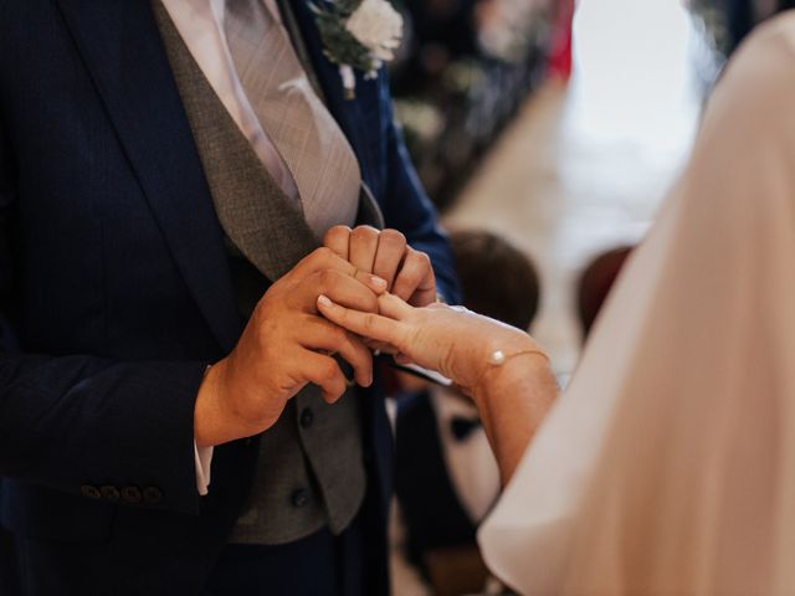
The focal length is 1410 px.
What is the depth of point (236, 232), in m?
1.160
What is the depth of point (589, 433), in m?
0.899
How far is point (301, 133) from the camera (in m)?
1.219
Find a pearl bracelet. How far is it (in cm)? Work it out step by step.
Position in the image: (504, 358)
Edges: (486, 359), (545, 354)
Apparent span = √((545 − 486)² + (359 − 354)²) = 59 px
True span ≈ 4.5 cm
Depth = focal length × true span ÷ apparent span = 1410 × 4.5 ÷ 59 = 107.5 cm
